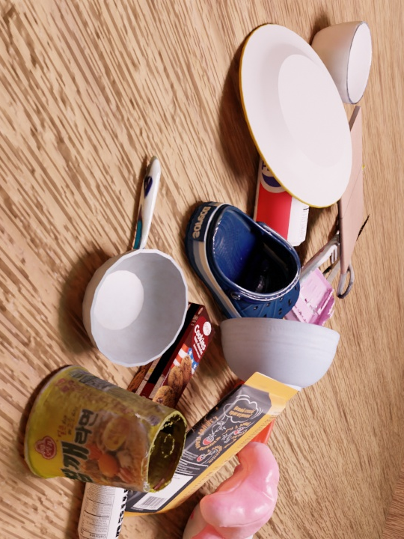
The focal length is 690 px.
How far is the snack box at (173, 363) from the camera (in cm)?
73.5
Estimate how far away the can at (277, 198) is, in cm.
88.5
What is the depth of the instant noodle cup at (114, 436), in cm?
58.2
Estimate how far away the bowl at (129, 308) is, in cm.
61.7
